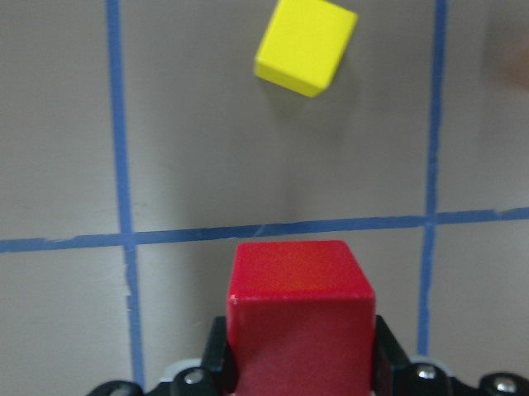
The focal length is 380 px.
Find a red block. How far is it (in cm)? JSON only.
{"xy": [302, 296], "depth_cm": 12.6}
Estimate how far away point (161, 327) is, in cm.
31.2
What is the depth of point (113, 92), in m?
0.286
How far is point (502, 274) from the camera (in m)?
0.320
